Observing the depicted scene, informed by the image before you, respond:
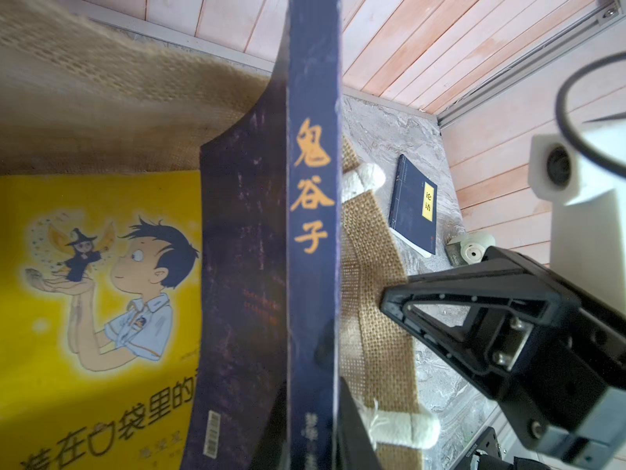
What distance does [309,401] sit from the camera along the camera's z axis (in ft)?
0.20

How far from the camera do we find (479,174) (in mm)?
734

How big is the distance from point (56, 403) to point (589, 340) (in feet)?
0.94

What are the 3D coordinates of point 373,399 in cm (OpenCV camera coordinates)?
(3.4, 8.8, 14.9)

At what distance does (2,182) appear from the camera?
15.8cm

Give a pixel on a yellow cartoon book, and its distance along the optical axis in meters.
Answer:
(73, 284), 0.168 meters

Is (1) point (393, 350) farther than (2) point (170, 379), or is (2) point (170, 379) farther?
(2) point (170, 379)

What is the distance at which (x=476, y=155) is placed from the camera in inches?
28.85

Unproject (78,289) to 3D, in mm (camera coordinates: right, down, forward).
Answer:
(-152, 33, 170)

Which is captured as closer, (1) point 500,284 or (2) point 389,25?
(1) point 500,284

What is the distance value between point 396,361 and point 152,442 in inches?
6.63

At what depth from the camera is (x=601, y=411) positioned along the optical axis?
0.11 metres

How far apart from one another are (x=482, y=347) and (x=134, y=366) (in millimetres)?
220

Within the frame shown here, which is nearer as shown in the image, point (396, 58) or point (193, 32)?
point (193, 32)

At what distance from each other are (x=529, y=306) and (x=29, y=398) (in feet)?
0.90

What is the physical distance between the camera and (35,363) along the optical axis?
153 millimetres

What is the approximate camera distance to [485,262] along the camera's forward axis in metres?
0.16

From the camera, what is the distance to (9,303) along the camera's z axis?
151 mm
